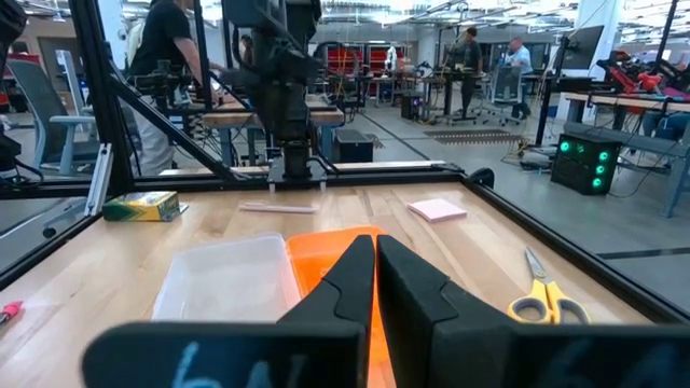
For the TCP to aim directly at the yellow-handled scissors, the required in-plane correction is 0.215 meters right and 0.190 meters down.
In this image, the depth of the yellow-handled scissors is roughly 0.384 meters.
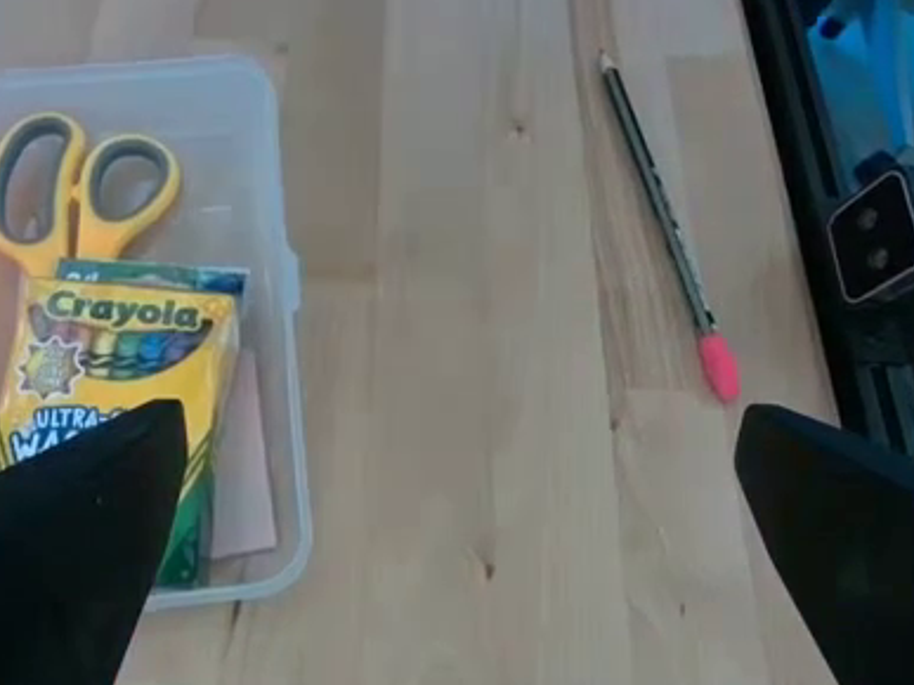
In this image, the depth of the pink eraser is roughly 0.307 meters.
